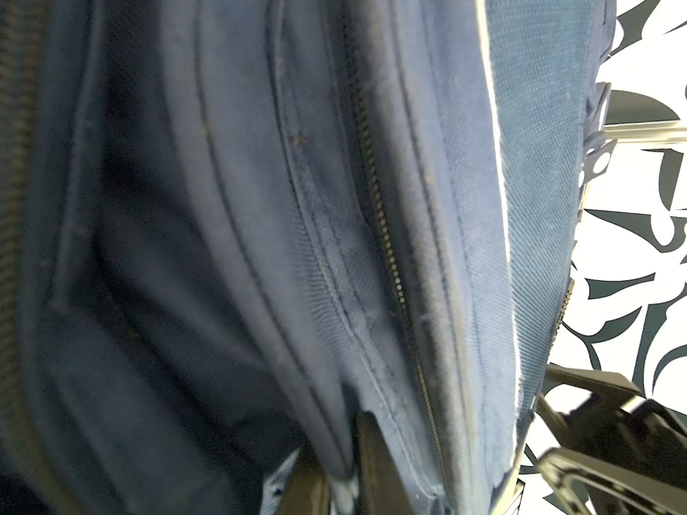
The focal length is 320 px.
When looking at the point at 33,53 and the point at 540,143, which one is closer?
the point at 33,53

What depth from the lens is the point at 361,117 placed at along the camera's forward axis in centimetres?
6.0

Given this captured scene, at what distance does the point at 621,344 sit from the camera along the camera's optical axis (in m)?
0.64

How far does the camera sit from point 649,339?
61.4cm

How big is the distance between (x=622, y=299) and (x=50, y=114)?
2.830 feet

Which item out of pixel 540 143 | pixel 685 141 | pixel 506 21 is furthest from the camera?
pixel 685 141

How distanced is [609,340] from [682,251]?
7.84 inches

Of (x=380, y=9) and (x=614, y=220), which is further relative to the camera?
(x=614, y=220)

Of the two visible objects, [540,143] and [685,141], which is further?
[685,141]

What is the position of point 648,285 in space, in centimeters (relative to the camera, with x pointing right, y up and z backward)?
(59.4, -5.1, -62.7)

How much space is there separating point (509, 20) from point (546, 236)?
0.10m

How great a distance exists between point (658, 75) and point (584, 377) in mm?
584

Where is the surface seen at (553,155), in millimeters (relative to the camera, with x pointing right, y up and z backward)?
(90, 41, -137)

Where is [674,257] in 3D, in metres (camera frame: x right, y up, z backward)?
(0.627, -0.001, -0.609)

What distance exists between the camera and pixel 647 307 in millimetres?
622

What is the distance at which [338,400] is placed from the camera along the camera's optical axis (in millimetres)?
77

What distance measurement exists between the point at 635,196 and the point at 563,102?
0.74m

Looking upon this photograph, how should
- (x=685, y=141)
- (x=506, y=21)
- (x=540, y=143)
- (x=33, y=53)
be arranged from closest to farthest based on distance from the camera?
(x=33, y=53) < (x=506, y=21) < (x=540, y=143) < (x=685, y=141)

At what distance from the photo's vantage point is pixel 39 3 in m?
0.05

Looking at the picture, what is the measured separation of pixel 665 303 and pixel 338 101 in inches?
32.49

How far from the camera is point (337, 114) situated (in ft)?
0.20

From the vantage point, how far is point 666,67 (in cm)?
50.8

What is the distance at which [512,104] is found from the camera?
106 millimetres
